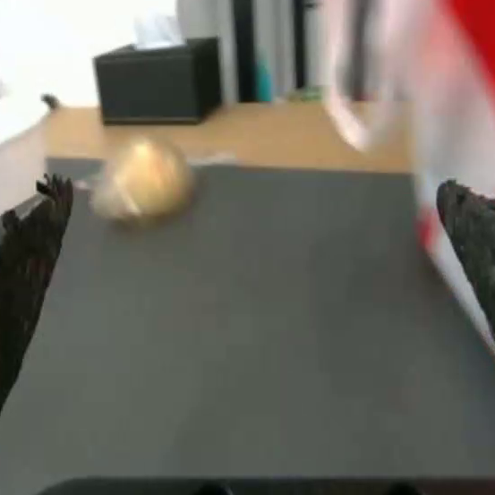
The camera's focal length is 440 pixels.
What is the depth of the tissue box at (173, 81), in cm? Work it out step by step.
Physical size ≈ 22.1 cm
Endpoints: (99, 86), (220, 79)
Size in the image = √((220 − 99)² + (86 − 79)²) = 121 px
Distance = focal length × physical size ÷ size in the image = 440 × 22.1 ÷ 121 = 80.4 cm
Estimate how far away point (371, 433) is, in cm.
24.4
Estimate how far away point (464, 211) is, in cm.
11.0
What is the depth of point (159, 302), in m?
0.363
